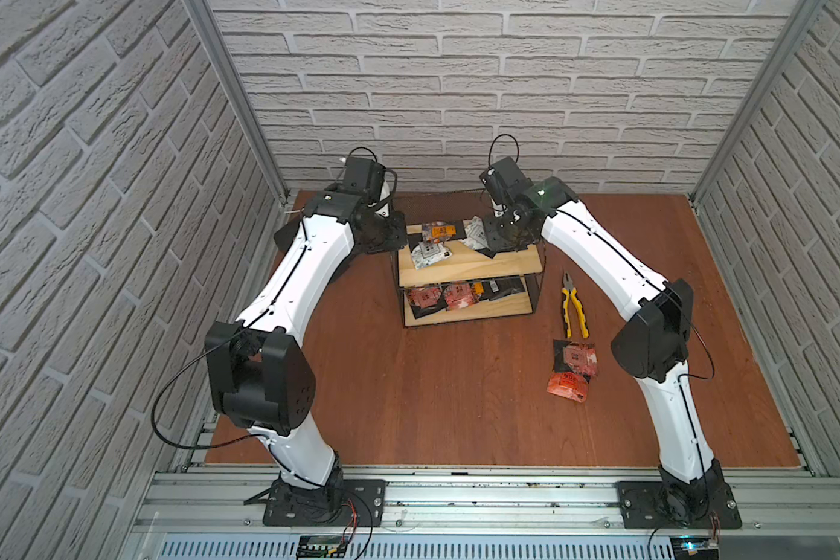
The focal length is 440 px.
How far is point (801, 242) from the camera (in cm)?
88.3
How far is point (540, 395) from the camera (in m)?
0.876
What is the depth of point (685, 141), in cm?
113.1
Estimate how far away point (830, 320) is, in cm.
81.3
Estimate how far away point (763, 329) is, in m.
1.005
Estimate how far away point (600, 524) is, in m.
0.744
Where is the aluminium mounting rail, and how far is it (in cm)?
(802, 506), 77.3 cm
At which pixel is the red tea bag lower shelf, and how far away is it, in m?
(420, 296), 0.994 m
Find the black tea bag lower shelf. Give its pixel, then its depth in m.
(493, 288), 1.010 m
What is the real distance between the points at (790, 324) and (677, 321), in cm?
50.8
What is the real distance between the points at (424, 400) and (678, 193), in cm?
90.7
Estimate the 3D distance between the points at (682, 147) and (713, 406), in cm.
64.1
